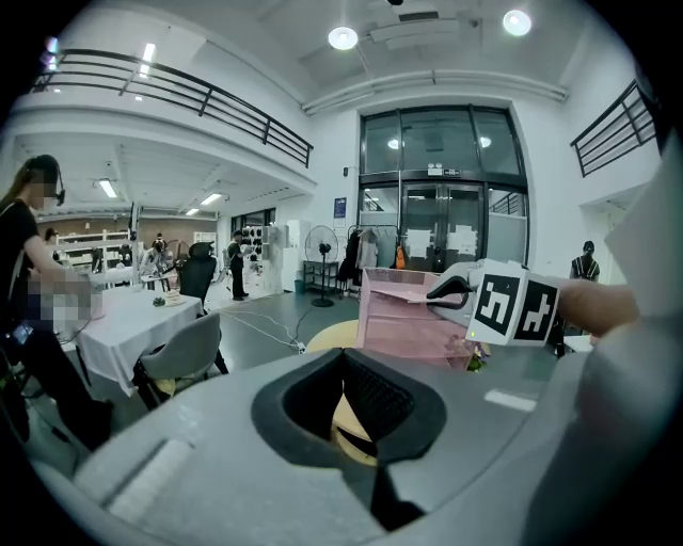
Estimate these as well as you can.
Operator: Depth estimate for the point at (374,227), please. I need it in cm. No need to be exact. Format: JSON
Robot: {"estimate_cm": 320}
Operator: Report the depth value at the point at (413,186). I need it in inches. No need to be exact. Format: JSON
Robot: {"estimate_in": 111}
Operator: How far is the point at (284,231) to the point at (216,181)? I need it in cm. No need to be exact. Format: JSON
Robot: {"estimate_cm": 196}
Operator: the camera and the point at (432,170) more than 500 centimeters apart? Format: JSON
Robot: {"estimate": false}
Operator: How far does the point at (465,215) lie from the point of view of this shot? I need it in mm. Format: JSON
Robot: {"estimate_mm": 2438}
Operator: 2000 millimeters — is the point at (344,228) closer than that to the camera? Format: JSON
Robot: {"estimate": false}
